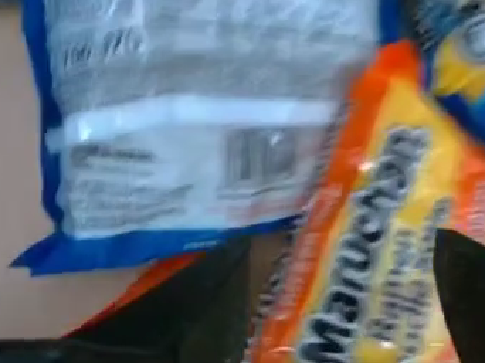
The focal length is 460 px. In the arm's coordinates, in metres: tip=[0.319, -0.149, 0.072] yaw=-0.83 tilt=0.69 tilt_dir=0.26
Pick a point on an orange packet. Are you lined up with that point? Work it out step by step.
Orange packet: at (382, 304)
Spot straight below the gripper: (293, 255)
Error right in the picture ≈ 0.027 m
Error up in the picture ≈ -0.015 m
Picture right, in the arm's axes = (cos(yaw), sin(yaw)) = (cos(-0.83), sin(-0.83)) = (0.675, -0.738)
Picture up, in the arm's axes = (-sin(yaw), cos(yaw)) = (0.738, 0.675)
Move = error right · picture right + error up · picture up = 0.027 · (0.675, -0.738) + (-0.015) · (0.738, 0.675) = (0.007, -0.030) m
Target = tip + move = (0.319, -0.149) + (0.007, -0.030) = (0.326, -0.179) m
Distance to move = √(0.007² + (-0.030)²) = 0.031 m
Lined up (within 0.02 m)? 0.031 ≥ 0.02, so no
